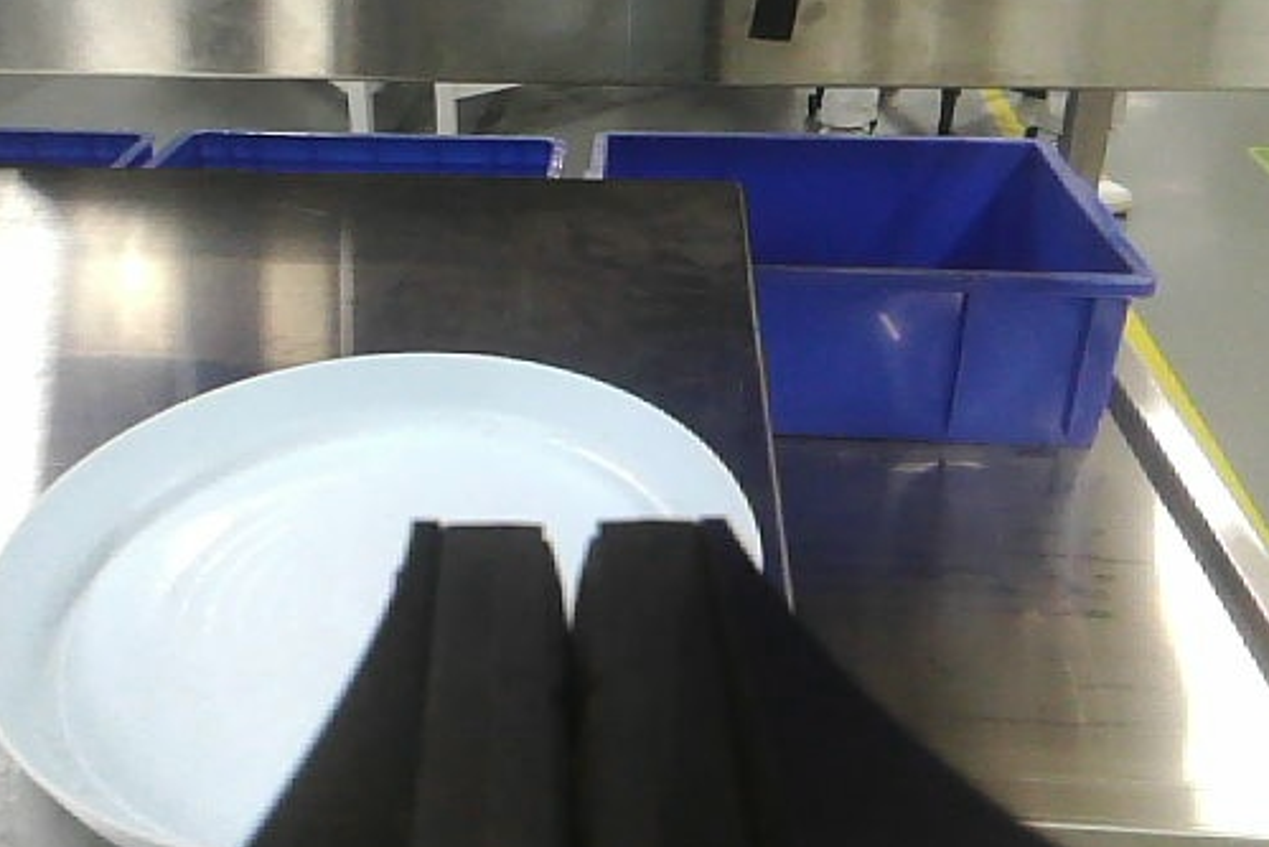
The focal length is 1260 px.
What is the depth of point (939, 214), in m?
1.056
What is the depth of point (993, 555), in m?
0.956
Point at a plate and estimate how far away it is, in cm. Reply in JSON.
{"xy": [186, 601], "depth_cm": 31.5}
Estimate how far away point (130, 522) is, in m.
0.336
